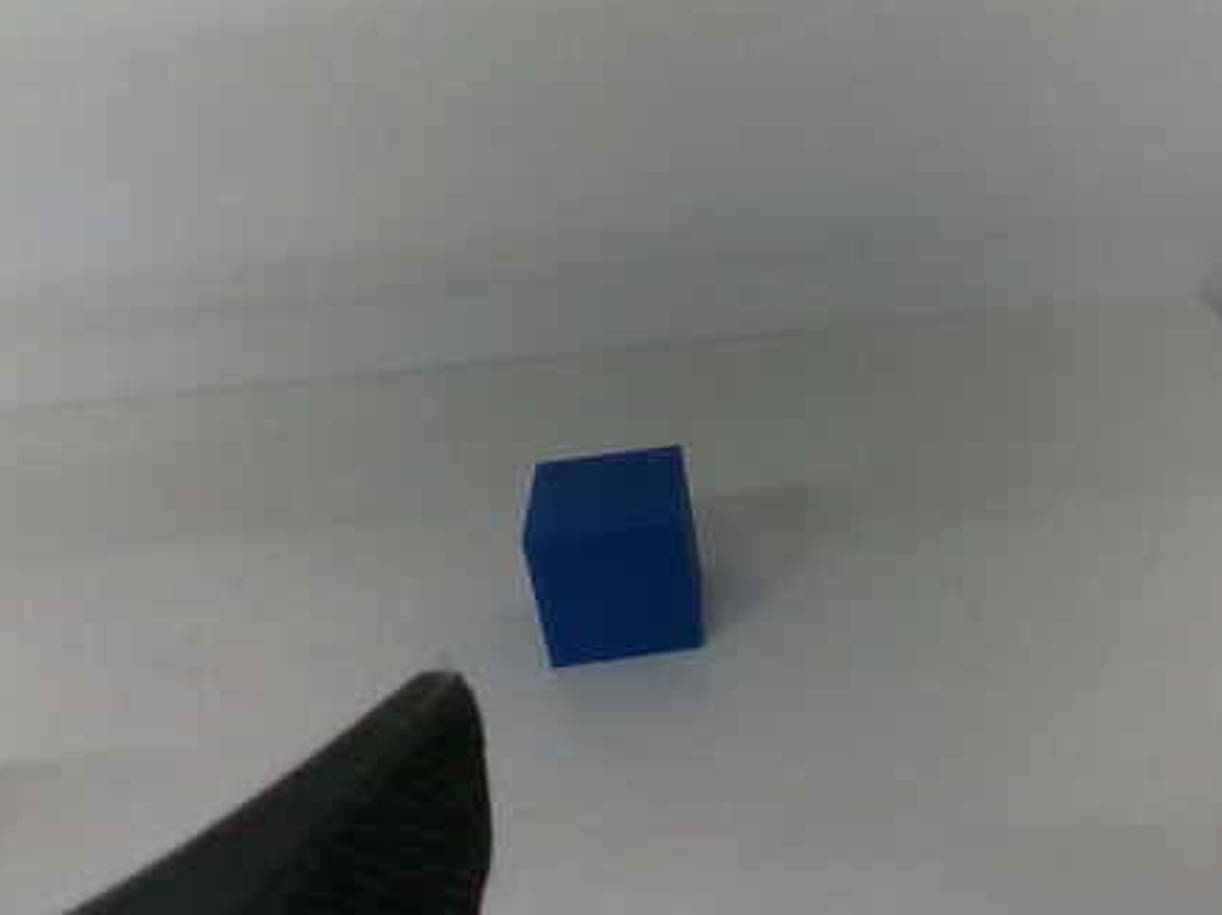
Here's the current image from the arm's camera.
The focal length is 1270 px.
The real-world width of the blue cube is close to 50 millimeters.
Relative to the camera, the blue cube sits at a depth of 394 millimeters.
